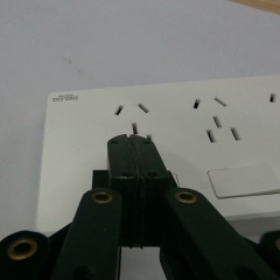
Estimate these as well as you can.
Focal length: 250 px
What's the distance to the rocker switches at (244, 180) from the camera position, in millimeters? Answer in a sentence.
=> The distance from the camera to the rocker switches at (244, 180) is 112 mm.
